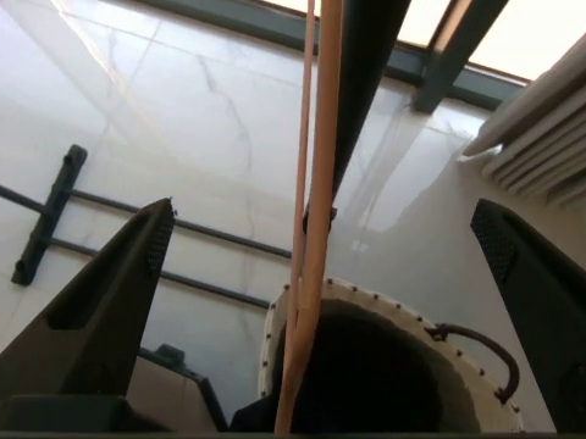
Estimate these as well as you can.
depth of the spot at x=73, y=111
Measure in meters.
1.036 m.
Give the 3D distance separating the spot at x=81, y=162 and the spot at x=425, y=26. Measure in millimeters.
942 mm.
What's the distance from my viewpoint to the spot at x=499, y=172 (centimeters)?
100.4 cm.
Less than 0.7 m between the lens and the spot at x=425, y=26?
Nope.
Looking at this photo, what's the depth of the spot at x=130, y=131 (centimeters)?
103.3 cm.
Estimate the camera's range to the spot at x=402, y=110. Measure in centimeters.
106.2 cm.
